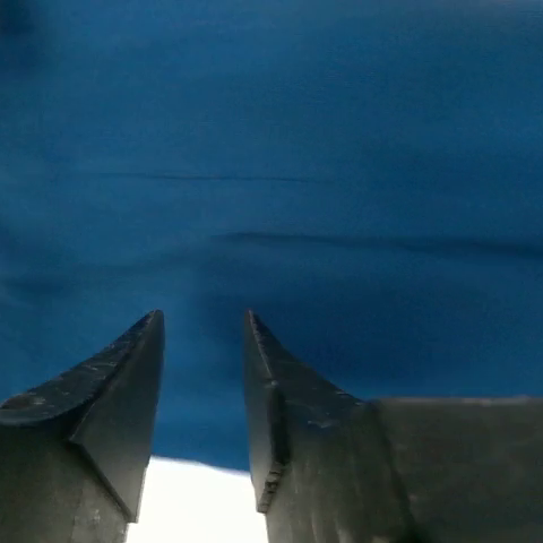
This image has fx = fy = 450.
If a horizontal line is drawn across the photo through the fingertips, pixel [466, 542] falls below it.
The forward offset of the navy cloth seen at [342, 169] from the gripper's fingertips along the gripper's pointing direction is 4 centimeters.
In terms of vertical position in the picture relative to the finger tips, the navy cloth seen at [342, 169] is further up.
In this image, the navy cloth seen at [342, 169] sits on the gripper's right.
